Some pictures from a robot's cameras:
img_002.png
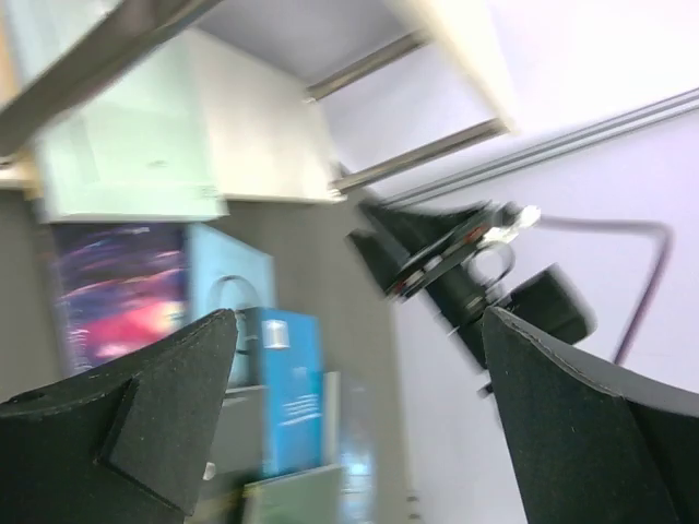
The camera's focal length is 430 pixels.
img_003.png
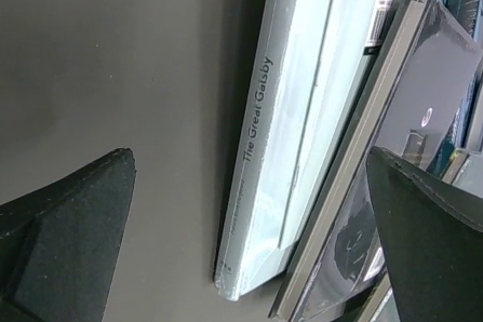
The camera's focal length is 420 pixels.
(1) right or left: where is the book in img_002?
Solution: left
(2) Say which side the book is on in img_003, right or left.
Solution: right
